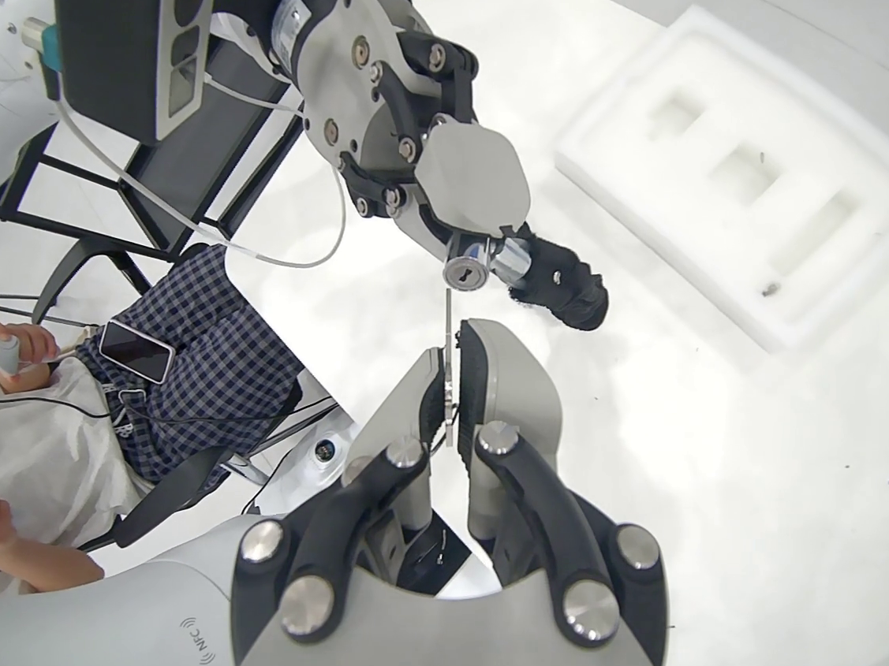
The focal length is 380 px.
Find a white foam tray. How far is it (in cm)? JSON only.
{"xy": [746, 176], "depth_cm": 34.3}
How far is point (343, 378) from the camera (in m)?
0.514
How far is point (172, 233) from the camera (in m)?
0.954
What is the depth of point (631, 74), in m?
0.375
